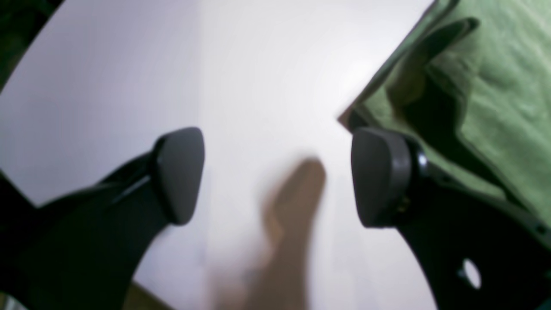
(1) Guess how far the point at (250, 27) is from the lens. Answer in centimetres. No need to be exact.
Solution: 14 centimetres
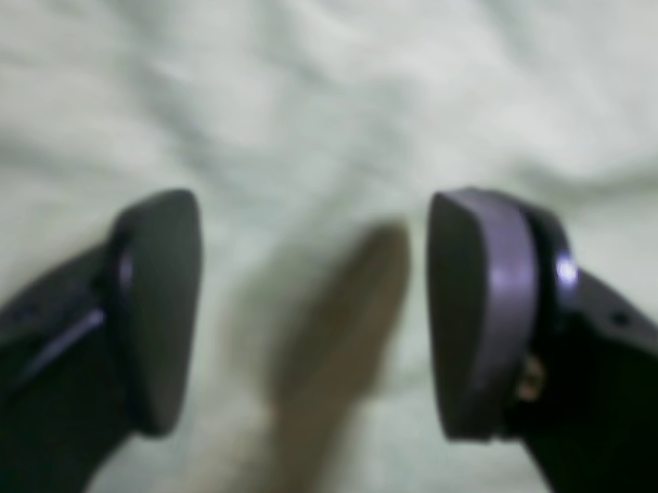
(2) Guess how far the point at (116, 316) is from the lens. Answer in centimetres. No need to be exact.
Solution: 8 centimetres
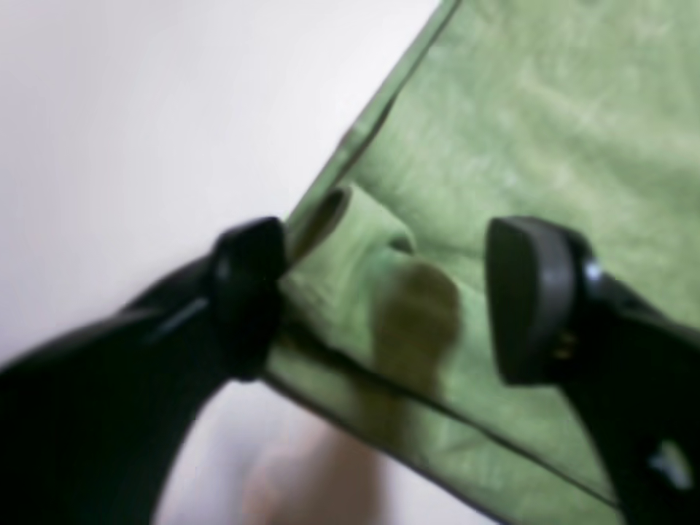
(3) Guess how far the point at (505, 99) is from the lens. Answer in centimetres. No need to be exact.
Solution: 15 centimetres
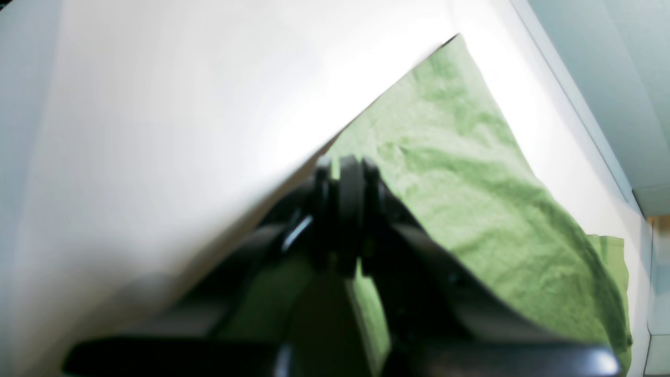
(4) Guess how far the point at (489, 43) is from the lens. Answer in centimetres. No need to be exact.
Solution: 40 centimetres
